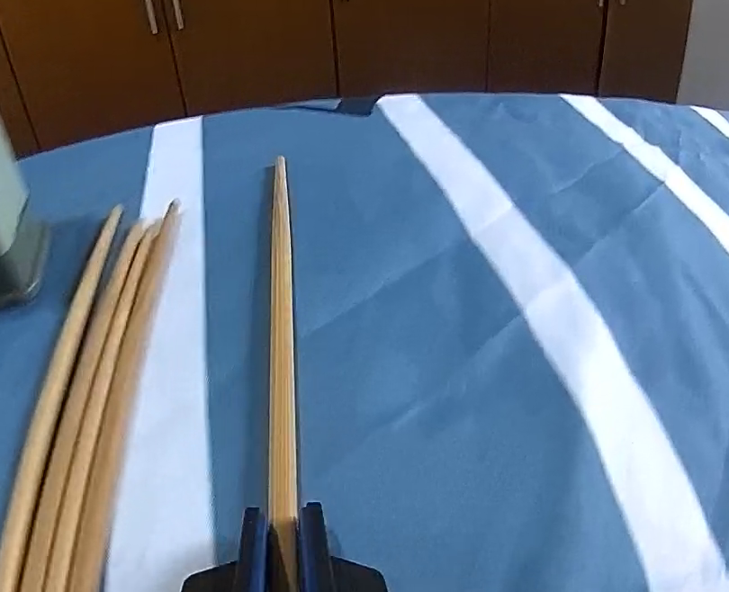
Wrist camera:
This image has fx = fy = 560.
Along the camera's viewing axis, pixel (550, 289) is 18.7 cm out.
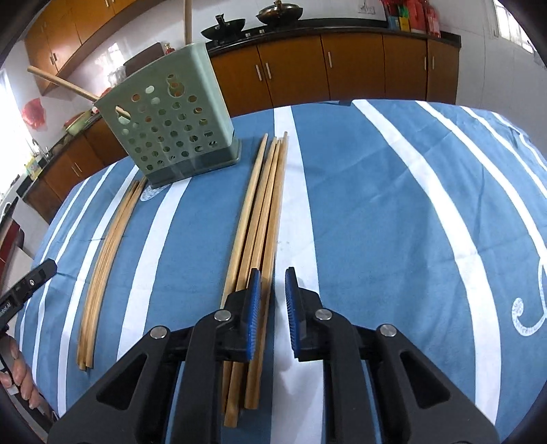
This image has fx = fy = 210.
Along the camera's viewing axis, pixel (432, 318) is 8.7 cm out.
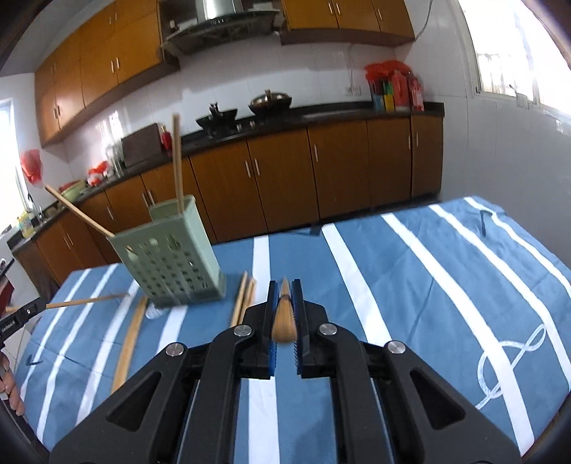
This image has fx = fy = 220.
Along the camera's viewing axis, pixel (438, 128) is 126.7 cm out.
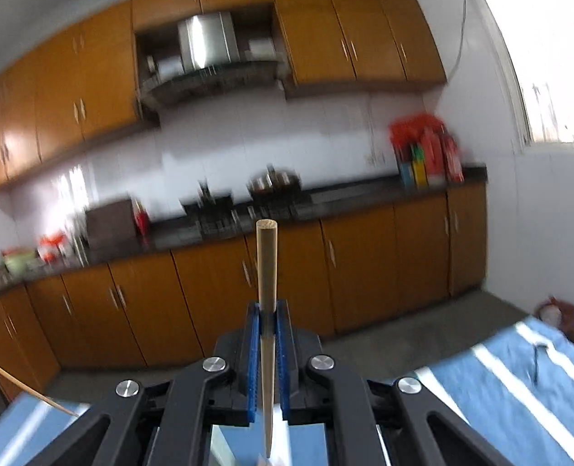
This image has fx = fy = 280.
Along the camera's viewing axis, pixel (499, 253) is 142.0 cm out.
